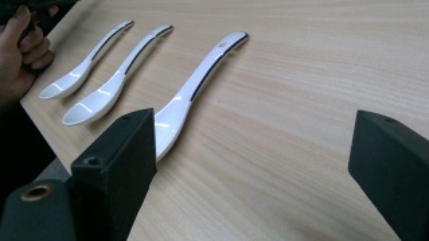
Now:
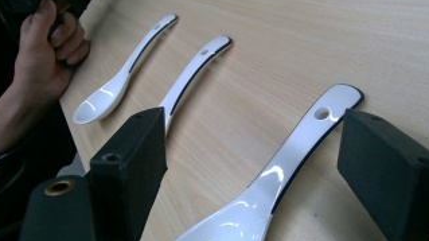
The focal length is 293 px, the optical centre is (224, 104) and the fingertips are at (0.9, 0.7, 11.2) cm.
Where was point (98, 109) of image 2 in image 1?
[63, 88]
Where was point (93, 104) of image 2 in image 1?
[59, 84]
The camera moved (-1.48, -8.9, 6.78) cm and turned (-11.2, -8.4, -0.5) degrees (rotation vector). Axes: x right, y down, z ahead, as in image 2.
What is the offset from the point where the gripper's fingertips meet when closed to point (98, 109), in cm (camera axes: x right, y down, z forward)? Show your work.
Same point in image 1: (63, 88)
Lens distortion: small
Corrected for the turn = (63, 88) rotated by (11.2, 8.4, 0.5) degrees = (112, 31)
Parallax in y = 31 - 109 = -78 px
Pixels from centre = 31 - 104 = -73 px
Depth = (focal length * move down - pixels from centre * move ahead) / parallax = (293 * (-8.9) - (-73) * 6.78) / (-78) = (-2607.7 - (-494.94)) / (-78) = -2112.76 / (-78) = 27.1 cm
Right of the camera = (x - centre x) * depth / focal length = (98 - 224) * 27.1 / 293 = -11.7 cm
Down from the camera = (y - centre y) * depth / focal length = (109 - 104) * 27.1 / 293 = 0.5 cm
Offset = (right, down, depth) - fingertips = (-11.7, 0.5, 27.1) - (0.9, 0.7, 11.2) = (-12.6, -0.2, 15.9) cm
Would closing now pinch that exact spot? no
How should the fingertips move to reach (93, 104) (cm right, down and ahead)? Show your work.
Same point in image 1: (59, 84)
Lens distortion: small
Corrected for the turn = (59, 84) rotated by (11.2, 8.4, 0.5) degrees = (108, 27)
Parallax in y = 27 - 104 = -77 px
Pixels from centre = 27 - 104 = -77 px
Depth = (focal length * move down - pixels from centre * move ahead) / parallax = (293 * (-8.9) - (-77) * 6.78) / (-77) = (-2607.7 - (-522.06)) / (-77) = -2085.64 / (-77) = 27.1 cm
Right of the camera = (x - centre x) * depth / focal length = (93 - 224) * 27.1 / 293 = -12.1 cm
Down from the camera = (y - centre y) * depth / focal length = (104 - 104) * 27.1 / 293 = 0.0 cm
Offset = (right, down, depth) - fingertips = (-12.1, 0.0, 27.1) - (0.9, 0.7, 11.2) = (-13.0, -0.7, 15.9) cm
Would closing now pinch that exact spot? no
